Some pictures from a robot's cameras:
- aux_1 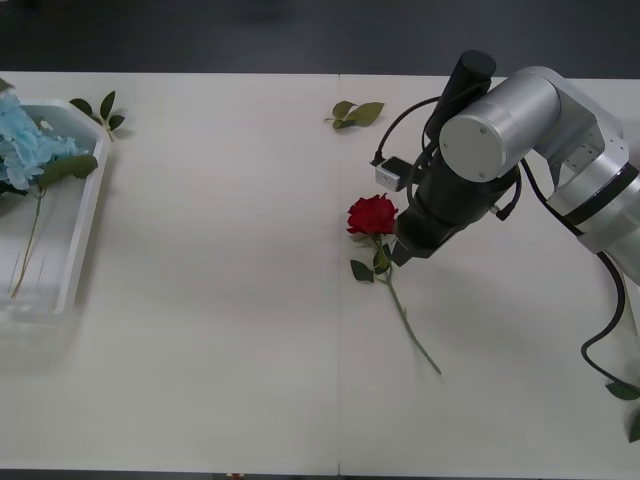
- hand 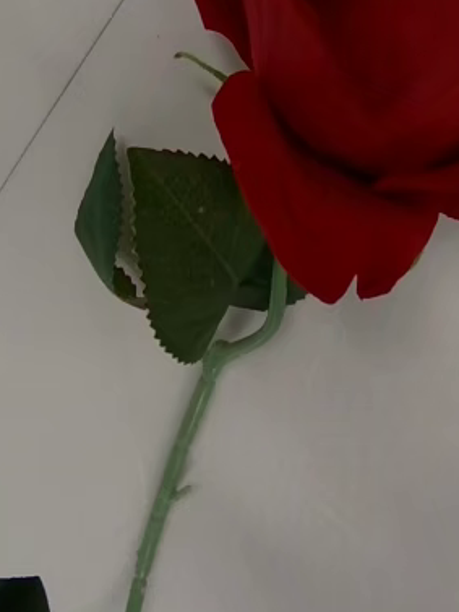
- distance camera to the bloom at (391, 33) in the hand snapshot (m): 0.090
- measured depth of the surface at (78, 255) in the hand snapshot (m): 0.198
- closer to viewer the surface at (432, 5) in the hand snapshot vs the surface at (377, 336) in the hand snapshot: surface at (432, 5) in the hand snapshot
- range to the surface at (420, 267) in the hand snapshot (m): 0.168
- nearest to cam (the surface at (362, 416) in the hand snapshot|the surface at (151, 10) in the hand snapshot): surface at (151, 10) in the hand snapshot
